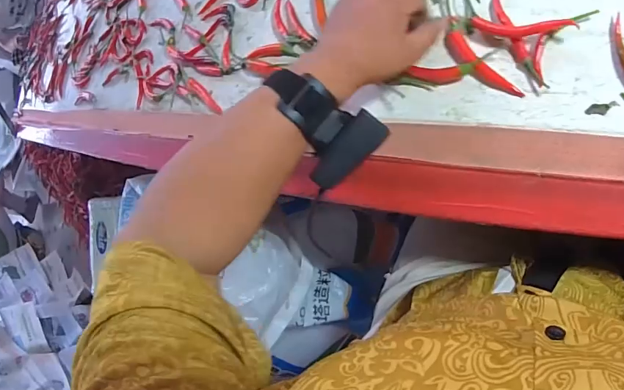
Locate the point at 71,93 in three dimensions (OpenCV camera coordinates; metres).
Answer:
(-0.512, -0.185, 0.826)

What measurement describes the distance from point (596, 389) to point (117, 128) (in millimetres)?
696

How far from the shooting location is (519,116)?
0.333 meters

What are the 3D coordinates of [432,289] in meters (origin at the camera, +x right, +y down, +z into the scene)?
(0.117, 0.096, 0.433)

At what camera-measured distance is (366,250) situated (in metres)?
0.773

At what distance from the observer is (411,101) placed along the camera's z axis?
0.389 metres

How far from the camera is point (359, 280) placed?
756 millimetres

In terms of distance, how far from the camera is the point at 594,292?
0.328 metres

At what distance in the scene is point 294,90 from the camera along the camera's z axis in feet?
1.061

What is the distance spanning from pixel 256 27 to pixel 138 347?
1.309ft

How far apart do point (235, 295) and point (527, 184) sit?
1.171 ft

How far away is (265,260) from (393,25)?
336 mm

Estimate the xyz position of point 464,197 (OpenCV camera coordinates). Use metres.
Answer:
(0.119, 0.003, 0.340)

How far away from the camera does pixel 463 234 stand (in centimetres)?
49.2

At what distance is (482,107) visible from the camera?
352mm

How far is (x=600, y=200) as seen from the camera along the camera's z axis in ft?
0.931
